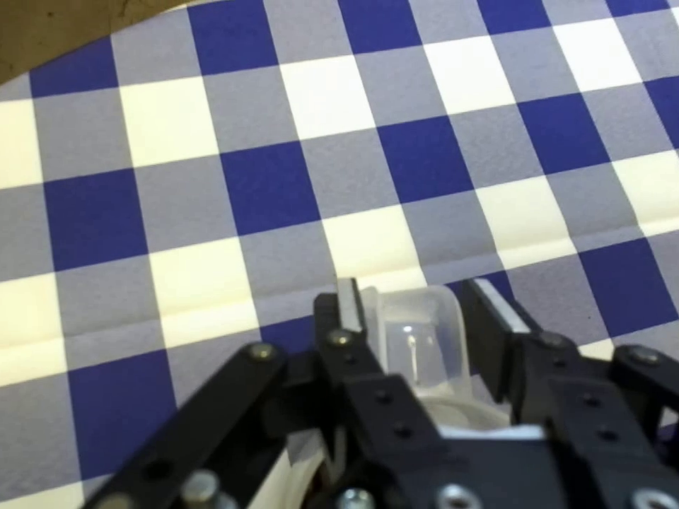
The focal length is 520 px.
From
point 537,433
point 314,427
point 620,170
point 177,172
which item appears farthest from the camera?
point 620,170

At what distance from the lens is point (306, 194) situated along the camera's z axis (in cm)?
25.3

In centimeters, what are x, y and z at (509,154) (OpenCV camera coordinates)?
(8.8, -5.2, 27.6)

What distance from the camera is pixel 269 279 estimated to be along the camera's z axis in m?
0.238

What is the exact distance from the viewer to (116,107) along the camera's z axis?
250mm

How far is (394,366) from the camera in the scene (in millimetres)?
226

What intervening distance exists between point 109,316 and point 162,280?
27 millimetres

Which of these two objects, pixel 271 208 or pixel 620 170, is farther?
pixel 620 170

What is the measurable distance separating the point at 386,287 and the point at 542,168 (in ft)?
0.355

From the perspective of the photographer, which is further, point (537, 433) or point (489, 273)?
point (489, 273)

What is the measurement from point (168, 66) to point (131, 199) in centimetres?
7.4

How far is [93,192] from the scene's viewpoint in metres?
0.237

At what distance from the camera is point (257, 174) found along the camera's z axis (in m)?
0.252

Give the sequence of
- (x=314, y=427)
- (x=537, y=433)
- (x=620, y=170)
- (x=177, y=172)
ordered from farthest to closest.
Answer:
(x=620, y=170), (x=177, y=172), (x=314, y=427), (x=537, y=433)

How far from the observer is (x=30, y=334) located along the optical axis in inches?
8.47

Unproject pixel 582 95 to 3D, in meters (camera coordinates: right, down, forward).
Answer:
(0.134, -0.088, 0.294)

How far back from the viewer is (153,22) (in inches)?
10.50

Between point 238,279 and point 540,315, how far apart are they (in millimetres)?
143

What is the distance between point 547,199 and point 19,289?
0.254 meters

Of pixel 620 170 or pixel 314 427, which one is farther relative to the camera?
pixel 620 170

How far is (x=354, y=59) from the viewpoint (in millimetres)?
278

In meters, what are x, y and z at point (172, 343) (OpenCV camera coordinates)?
(-0.073, 0.039, 0.223)

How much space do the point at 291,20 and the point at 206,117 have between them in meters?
0.074
